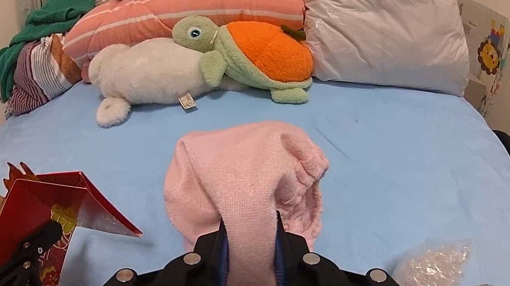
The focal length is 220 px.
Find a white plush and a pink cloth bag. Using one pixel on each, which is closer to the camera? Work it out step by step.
White plush: at (142, 75), depth ~ 29.6 cm
Pink cloth bag: at (236, 182), depth ~ 11.5 cm
Comparison: 11.5 < 29.6
Closer: pink cloth bag
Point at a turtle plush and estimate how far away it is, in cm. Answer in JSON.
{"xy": [250, 53], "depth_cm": 29.7}
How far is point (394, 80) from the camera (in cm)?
34.7
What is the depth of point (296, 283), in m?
0.068
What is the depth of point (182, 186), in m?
0.131
